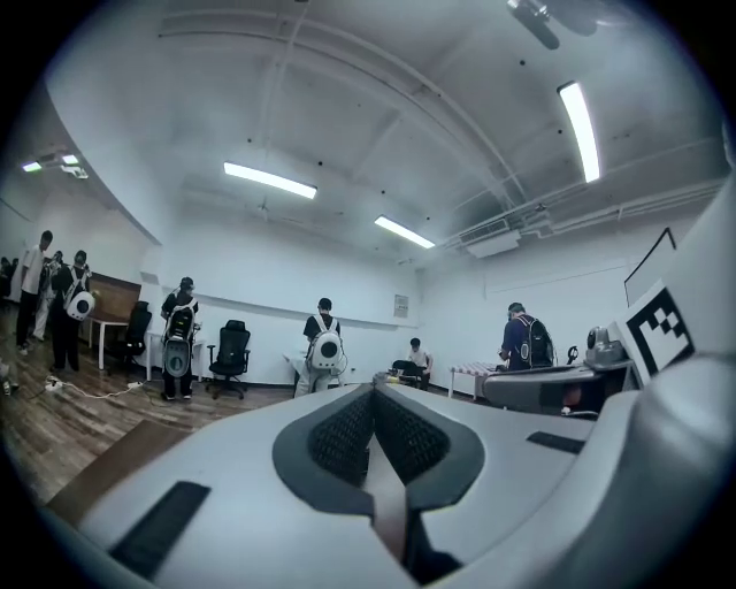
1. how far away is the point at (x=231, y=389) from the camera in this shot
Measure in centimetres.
roughly 239.1 centimetres
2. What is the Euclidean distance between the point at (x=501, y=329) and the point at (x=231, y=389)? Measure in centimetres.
roughly 531.3 centimetres
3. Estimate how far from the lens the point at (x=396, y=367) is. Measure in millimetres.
roughly 3246 millimetres
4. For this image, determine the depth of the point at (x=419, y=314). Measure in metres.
roughly 5.089 metres
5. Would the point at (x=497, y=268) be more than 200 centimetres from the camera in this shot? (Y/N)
Y
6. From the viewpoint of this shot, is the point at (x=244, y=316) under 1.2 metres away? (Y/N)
N
